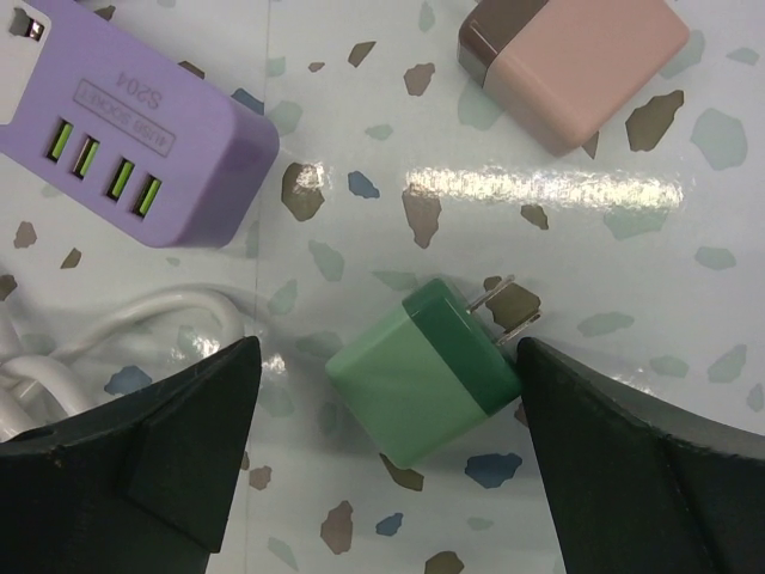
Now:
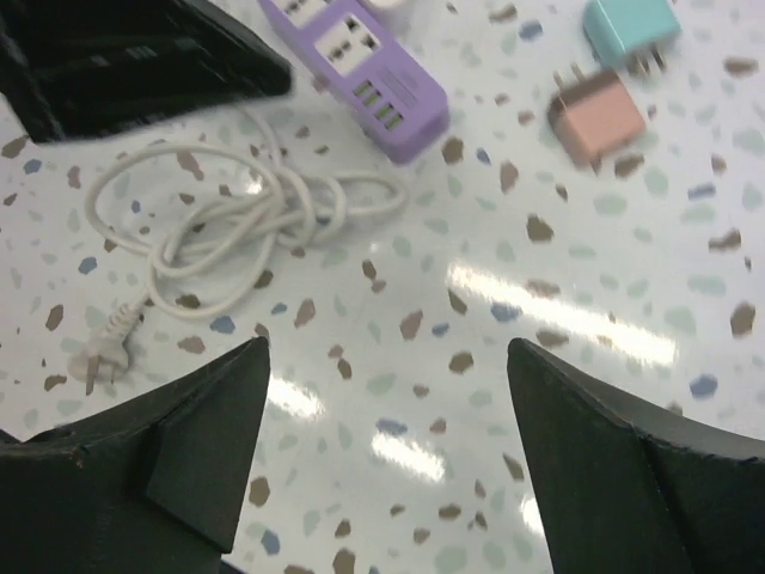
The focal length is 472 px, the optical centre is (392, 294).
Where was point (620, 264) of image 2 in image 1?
[685, 327]
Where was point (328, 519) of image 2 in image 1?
out of view
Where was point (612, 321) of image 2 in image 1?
hidden
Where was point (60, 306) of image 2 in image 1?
out of view
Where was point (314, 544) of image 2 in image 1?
out of view
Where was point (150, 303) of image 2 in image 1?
out of view
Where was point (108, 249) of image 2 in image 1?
out of view
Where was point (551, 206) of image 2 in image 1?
[522, 249]
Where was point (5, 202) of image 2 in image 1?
out of view
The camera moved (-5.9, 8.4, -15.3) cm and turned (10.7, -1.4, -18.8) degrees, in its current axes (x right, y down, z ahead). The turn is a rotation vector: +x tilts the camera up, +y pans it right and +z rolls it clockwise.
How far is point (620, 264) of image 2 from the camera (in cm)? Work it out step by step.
Same point in image 1: (685, 327)
Lens distortion: small
Without the rotation = (685, 327) rotated by (-10.7, 1.4, 18.8) degrees = (674, 520)
Parallax in y = 520 − 264 = 256 px
Pixels from centre = 520 − 294 = 226 px
Depth = (focal length × move down − pixels from centre × move ahead) / parallax = (472 × 8.4 − 226 × (-15.3)) / 256 = (3964.8 − (-3457.8)) / 256 = 7422.6 / 256 = 29.0 cm
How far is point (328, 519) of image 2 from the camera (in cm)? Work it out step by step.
Same point in image 1: out of view, so can't triangulate
Depth by eye ≈ 29.5 cm
